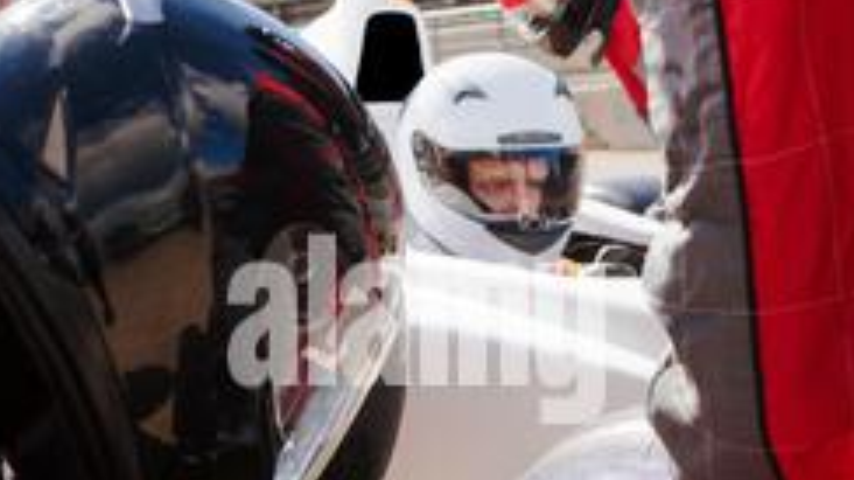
the driver's white helmet at x=491, y=159 width, estimated (centimetres): 23
the driver's white helmet at x=491, y=159 distance from lens (centimetres): 287
